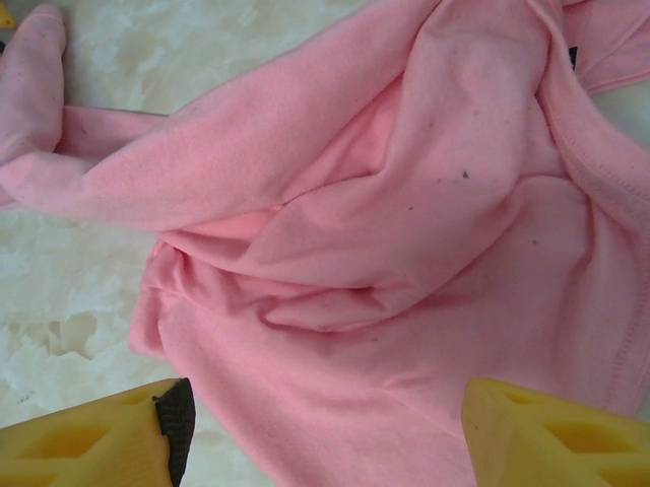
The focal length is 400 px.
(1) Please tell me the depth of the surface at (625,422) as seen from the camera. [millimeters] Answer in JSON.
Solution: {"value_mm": 69}
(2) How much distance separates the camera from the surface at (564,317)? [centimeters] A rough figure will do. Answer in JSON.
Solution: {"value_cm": 16}
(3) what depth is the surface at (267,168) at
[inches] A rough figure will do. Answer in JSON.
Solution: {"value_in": 7}
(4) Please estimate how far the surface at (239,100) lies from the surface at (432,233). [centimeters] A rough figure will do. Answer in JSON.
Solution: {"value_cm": 10}
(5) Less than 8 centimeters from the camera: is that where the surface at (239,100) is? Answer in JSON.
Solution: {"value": false}
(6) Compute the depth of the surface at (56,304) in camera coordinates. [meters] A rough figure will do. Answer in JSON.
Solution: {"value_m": 0.25}
